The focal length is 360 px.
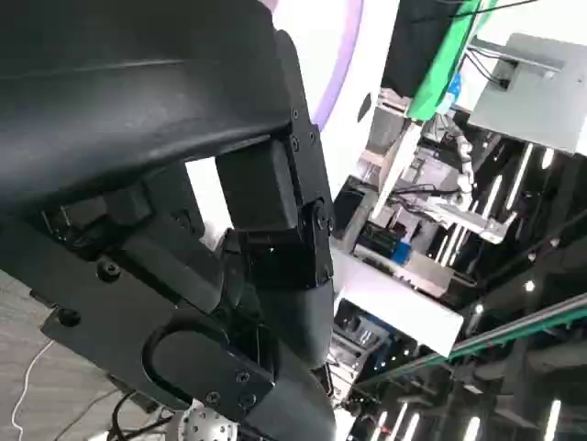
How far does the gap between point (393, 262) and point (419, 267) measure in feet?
1.27

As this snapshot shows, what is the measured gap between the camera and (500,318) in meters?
4.63

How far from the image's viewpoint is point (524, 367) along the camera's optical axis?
352.3 centimetres

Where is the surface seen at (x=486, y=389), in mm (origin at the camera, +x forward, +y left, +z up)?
(4231, -2226, -1985)

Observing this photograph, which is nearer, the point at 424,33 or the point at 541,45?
the point at 424,33

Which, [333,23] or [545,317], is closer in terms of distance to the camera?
[333,23]

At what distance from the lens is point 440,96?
1.02 meters

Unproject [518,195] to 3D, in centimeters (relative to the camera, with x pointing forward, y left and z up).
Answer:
(496.2, -304.9, 37.0)

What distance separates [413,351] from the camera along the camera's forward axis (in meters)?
5.35

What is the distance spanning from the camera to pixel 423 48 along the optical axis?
91.8 cm

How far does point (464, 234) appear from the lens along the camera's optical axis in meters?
5.53

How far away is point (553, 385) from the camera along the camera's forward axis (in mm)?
3389

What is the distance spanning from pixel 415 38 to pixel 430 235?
5.20 meters

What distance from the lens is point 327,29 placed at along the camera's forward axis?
1.190 feet

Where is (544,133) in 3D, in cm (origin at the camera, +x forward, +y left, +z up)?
(136.9, -94.2, 33.9)

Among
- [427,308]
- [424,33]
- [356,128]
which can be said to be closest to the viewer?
[356,128]

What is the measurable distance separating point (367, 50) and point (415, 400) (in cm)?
594.0

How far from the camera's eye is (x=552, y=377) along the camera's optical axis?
341.4 centimetres

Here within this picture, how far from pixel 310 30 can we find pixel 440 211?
2.52m

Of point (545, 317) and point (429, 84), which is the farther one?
point (545, 317)

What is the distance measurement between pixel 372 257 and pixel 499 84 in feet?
14.38

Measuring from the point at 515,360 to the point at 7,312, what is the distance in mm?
4176

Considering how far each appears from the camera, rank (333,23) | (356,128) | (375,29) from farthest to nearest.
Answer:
1. (356,128)
2. (375,29)
3. (333,23)
